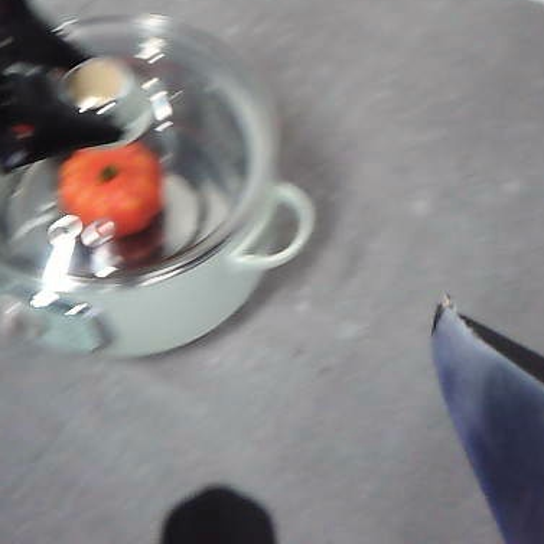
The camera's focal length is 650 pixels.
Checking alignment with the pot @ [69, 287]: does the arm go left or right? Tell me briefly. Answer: My answer: left.
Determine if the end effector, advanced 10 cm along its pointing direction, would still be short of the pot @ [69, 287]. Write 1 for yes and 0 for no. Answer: 1
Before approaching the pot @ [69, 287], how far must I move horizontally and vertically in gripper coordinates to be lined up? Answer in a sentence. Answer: It's 8.6 cm to the left and 13.0 cm down in the gripper's frame.
